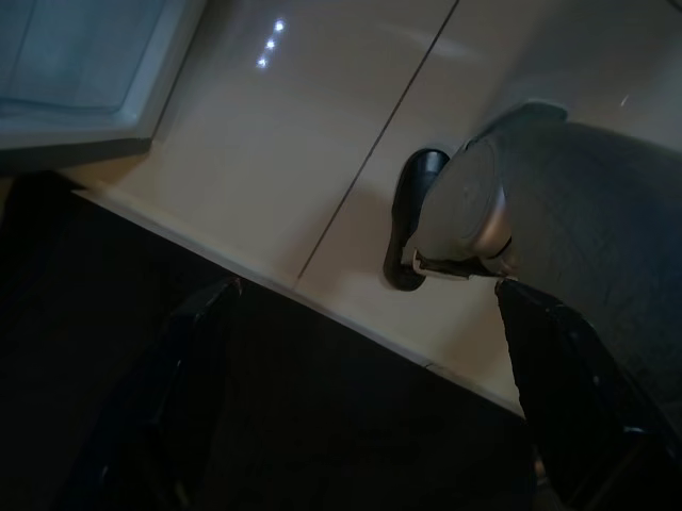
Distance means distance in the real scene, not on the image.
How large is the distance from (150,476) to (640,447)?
0.254 ft

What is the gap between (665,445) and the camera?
0.061 m

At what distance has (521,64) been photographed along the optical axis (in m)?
0.517

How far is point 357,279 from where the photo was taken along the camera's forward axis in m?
0.598

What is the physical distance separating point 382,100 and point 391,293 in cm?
26.0

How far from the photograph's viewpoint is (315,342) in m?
0.612

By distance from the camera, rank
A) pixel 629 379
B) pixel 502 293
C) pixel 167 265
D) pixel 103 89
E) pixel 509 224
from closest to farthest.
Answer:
pixel 629 379 → pixel 502 293 → pixel 509 224 → pixel 103 89 → pixel 167 265

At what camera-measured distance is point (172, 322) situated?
8.2 cm

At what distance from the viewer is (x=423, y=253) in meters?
0.403

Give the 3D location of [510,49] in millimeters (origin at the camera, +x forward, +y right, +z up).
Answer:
(512, 207, 255)

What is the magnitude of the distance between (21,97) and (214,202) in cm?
26.8

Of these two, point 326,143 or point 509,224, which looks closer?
point 509,224

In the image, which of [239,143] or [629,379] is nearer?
[629,379]

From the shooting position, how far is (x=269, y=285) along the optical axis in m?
0.609

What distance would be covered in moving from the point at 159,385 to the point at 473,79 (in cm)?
54.8

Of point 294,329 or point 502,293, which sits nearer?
point 502,293

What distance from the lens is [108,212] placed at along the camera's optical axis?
0.564 meters

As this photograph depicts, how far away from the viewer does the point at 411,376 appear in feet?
2.035

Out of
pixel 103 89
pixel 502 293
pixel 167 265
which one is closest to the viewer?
pixel 502 293

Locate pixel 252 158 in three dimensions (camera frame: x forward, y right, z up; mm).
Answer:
(561, -121, 132)

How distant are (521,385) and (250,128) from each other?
0.522m

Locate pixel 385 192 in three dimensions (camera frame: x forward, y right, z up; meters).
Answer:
(0.567, 0.057, 0.087)

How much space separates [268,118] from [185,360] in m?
0.516
